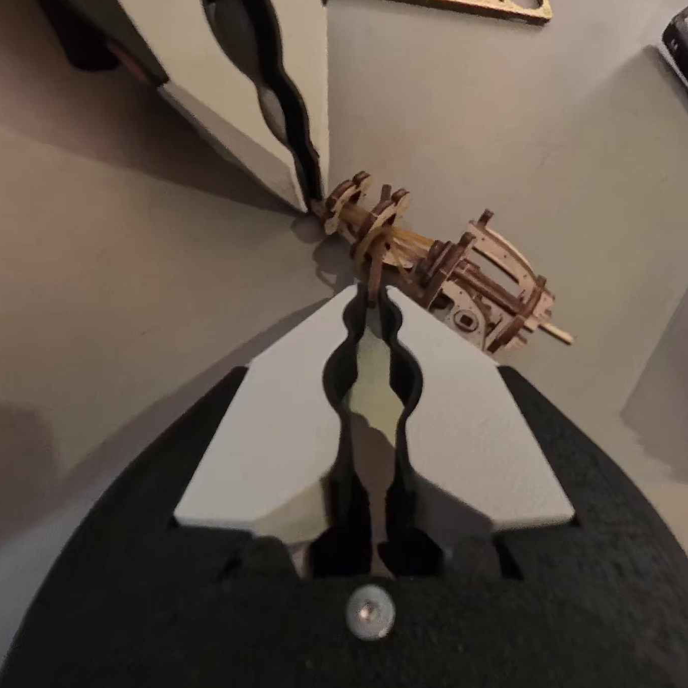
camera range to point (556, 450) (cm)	7.2
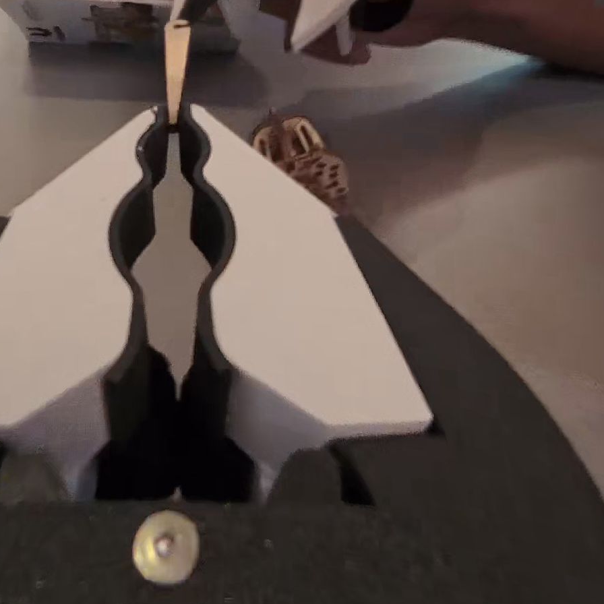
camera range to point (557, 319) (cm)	26.6
